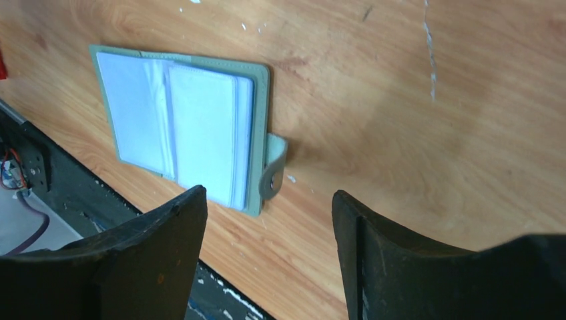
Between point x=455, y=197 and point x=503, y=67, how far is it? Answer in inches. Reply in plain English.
In the real scene, point x=503, y=67 and point x=455, y=197 are separated by 2.5 inches, point to point.
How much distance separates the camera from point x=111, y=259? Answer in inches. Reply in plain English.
The distance from the camera to point x=111, y=259 is 2.6 inches.
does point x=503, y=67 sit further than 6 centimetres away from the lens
Yes.
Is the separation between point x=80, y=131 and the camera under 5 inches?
No.
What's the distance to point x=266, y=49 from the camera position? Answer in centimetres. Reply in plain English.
In this image, the depth of point x=266, y=49 is roughly 16.3 centimetres.
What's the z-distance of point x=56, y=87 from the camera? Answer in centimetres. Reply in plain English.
The z-distance from the camera to point x=56, y=87 is 28.3 centimetres.
